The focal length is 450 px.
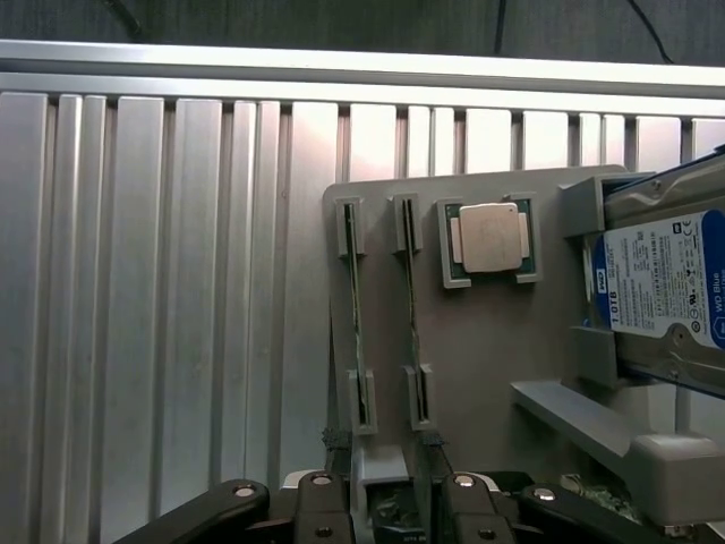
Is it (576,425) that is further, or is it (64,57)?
(64,57)

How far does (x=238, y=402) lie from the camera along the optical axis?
29.7cm

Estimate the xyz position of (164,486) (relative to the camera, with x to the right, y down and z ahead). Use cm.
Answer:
(-13.1, 14.0, 29.5)

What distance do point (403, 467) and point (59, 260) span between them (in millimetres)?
264

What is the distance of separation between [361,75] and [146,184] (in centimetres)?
16.5

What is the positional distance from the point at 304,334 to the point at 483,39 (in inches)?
46.42

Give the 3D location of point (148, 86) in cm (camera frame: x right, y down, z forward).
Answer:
(-14.5, -13.0, 30.2)

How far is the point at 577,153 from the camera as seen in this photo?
31.1cm

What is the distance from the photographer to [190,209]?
300 mm

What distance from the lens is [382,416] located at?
291 mm

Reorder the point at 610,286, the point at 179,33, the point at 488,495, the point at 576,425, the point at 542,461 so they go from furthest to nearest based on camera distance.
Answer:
1. the point at 179,33
2. the point at 542,461
3. the point at 610,286
4. the point at 576,425
5. the point at 488,495

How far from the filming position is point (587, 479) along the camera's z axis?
0.278 meters

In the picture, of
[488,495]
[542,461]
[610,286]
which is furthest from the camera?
[542,461]

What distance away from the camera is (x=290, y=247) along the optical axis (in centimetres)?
30.0

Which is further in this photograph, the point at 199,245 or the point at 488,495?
the point at 199,245

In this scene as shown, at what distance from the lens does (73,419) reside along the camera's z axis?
29.6 centimetres

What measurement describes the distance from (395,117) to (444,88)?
0.039m

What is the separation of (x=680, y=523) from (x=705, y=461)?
0.024m

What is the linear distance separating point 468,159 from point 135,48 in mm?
241

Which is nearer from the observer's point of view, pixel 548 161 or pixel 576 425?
pixel 576 425

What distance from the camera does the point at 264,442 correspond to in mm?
297

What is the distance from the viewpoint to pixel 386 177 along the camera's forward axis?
30.3 cm

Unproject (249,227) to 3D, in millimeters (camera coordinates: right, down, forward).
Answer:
(-75, -34, 301)
